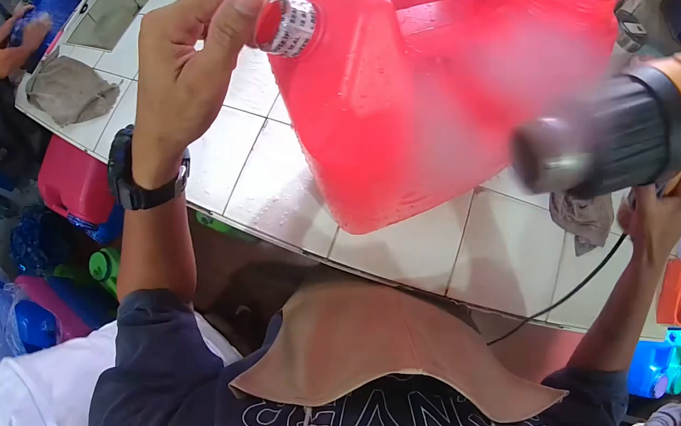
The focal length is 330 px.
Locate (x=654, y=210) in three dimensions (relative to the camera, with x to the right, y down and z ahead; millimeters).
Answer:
(243, 8, 174)

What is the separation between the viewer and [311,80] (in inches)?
7.66

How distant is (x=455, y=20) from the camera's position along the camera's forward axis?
185 mm

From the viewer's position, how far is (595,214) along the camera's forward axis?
0.501 metres

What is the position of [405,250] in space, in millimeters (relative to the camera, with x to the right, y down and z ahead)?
(106, 62, 537)

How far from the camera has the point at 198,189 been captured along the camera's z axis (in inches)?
23.01

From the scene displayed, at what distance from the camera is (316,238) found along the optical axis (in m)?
0.548

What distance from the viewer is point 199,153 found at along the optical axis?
1.929ft

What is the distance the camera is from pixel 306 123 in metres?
0.209

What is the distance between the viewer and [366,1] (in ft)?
0.542

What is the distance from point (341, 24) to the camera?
0.171m
